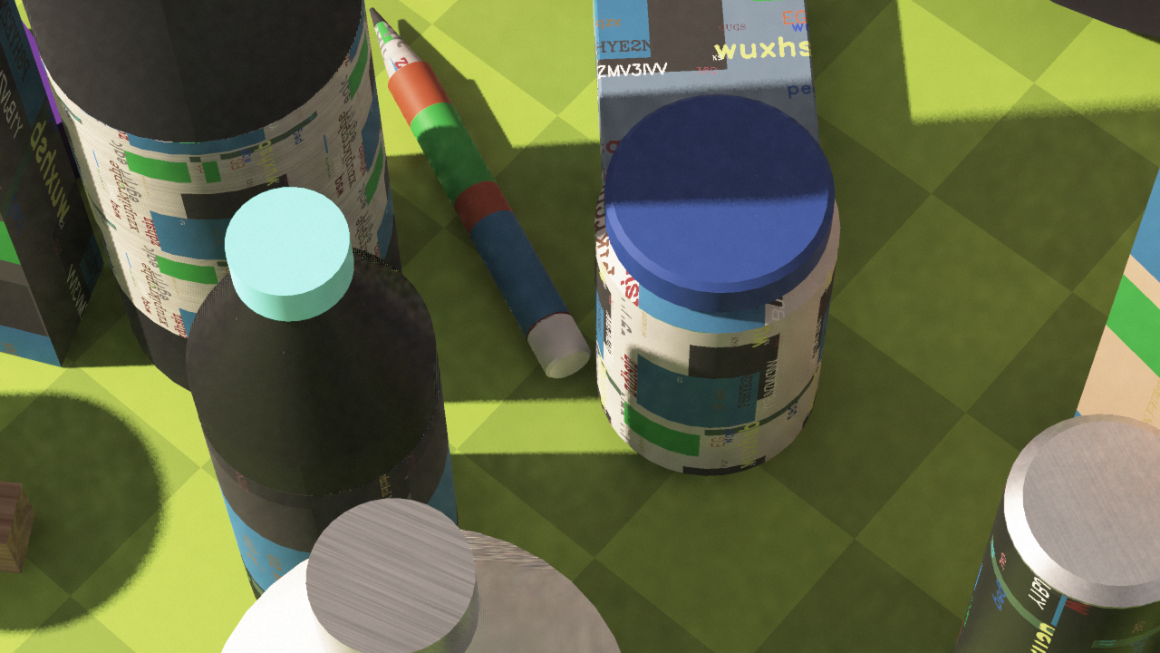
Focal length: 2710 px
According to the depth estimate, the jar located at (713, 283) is 724 mm from the camera.
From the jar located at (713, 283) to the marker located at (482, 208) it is 149 mm.
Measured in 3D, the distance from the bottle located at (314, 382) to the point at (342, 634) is 204 mm.
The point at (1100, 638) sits 686 mm from the camera.
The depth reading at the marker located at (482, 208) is 855 mm.
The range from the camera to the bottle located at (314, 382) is 672 mm.
